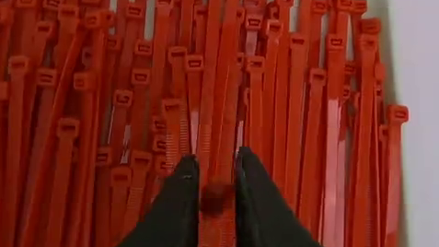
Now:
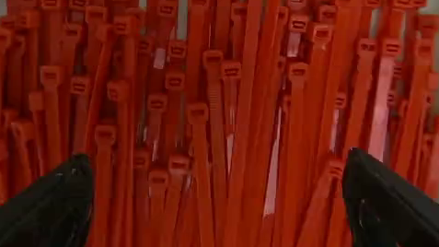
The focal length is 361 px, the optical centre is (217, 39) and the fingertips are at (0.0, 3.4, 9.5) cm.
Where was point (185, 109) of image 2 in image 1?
[150, 103]
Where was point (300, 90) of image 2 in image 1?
[258, 82]
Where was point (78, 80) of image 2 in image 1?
[46, 71]
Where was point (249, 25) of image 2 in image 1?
[210, 24]
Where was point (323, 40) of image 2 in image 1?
[276, 34]
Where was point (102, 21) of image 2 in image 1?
[74, 17]
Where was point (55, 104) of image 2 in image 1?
[20, 93]
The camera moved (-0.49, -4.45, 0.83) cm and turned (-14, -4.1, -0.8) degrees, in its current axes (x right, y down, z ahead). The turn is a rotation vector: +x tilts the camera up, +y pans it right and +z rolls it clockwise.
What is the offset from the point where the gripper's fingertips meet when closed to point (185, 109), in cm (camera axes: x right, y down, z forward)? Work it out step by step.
Same point in image 1: (150, 103)
Lens distortion: small
Without the rotation = (150, 103) rotated by (14, 4.1, 0.8) degrees = (177, 13)
Shift in y = 13 - 109 = -96 px
Pixels from centre = 13 - 39 = -26 px
Depth = (focal length * move down - pixels from centre * move ahead) / shift = (361 * (-4.45) - (-26) * 0.83) / (-96) = (-1606.45 - (-21.58)) / (-96) = -1584.87 / (-96) = 16.5 cm
Right of the camera = (x - centre x) * depth / focal length = (185 - 217) * 16.5 / 361 = -1.5 cm
Down from the camera = (y - centre y) * depth / focal length = (109 - 39) * 16.5 / 361 = 3.2 cm
From the fingertips = (right, down, depth) - fingertips = (-1.5, 3.2, 16.5) - (0.0, 3.4, 9.5) = (-1.5, -0.2, 7.0) cm
Between the fingers? no
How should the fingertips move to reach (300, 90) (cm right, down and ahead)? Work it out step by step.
Same point in image 1: (258, 82)
Lens distortion: small
Without the rotation = (258, 82) rotated by (14, 4.1, 0.8) degrees = (285, -6)
Shift in y = -6 - 90 = -96 px
Pixels from centre = -6 - 39 = -45 px
Depth = (focal length * move down - pixels from centre * move ahead) / shift = (361 * (-4.45) - (-45) * 0.83) / (-96) = (-1606.45 - (-37.35)) / (-96) = -1569.1 / (-96) = 16.3 cm
Right of the camera = (x - centre x) * depth / focal length = (300 - 217) * 16.3 / 361 = 3.7 cm
Down from the camera = (y - centre y) * depth / focal length = (90 - 39) * 16.3 / 361 = 2.3 cm
From the fingertips = (right, down, depth) - fingertips = (3.7, 2.3, 16.3) - (0.0, 3.4, 9.5) = (3.7, -1.1, 6.8) cm
Between the fingers? no
